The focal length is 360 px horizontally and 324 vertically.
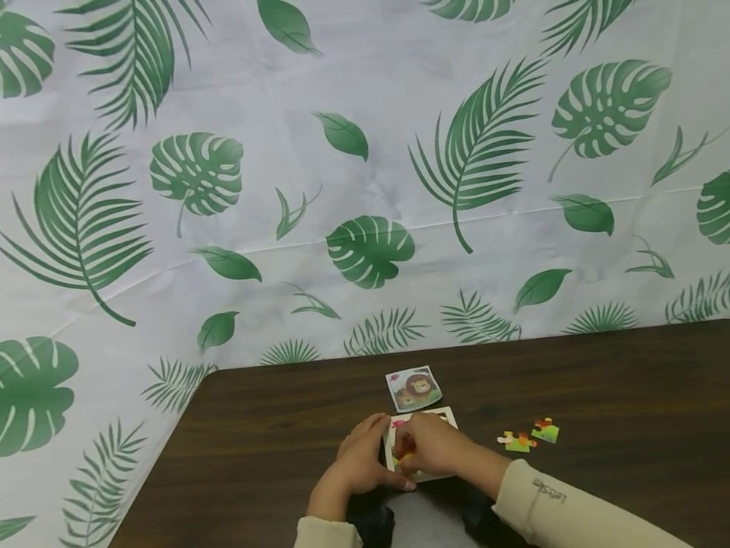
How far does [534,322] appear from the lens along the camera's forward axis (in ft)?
2.21

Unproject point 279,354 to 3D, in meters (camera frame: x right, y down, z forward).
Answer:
(-0.168, 0.175, 0.718)

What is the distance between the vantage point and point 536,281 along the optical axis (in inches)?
25.05

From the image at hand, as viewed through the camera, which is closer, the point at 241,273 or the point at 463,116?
the point at 463,116

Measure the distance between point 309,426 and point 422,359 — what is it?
0.24m

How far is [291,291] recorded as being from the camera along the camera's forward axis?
65.4cm

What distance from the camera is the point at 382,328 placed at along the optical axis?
2.253ft

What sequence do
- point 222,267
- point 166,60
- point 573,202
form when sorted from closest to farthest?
point 166,60, point 573,202, point 222,267

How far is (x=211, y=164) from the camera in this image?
549 mm

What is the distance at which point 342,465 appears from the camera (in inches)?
16.65

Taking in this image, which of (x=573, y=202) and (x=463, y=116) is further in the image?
(x=573, y=202)

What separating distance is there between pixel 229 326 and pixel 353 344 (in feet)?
0.78

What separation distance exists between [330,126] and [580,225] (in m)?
0.43

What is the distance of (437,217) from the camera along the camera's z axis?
587 millimetres

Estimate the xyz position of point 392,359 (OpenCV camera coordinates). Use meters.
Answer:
(0.054, 0.185, 0.705)

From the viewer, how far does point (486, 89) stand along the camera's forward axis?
0.49 m

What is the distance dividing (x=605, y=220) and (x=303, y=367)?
610 millimetres

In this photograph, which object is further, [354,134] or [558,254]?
[558,254]

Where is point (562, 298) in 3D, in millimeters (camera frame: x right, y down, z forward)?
(358, 49, 648)

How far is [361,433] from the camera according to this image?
0.50 meters

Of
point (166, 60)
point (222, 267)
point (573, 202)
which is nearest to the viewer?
point (166, 60)

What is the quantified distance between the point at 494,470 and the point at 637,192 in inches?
19.95

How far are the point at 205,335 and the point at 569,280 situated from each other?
2.198 feet
